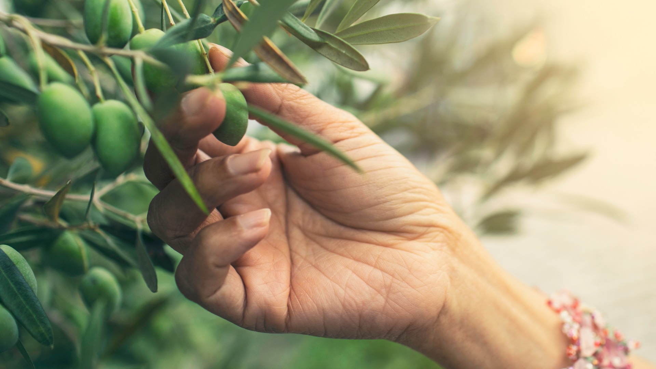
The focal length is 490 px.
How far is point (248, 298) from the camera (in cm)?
25.1
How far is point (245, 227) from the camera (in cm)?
21.4
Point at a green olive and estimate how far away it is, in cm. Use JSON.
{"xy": [115, 136], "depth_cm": 18.5}
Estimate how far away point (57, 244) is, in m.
0.24
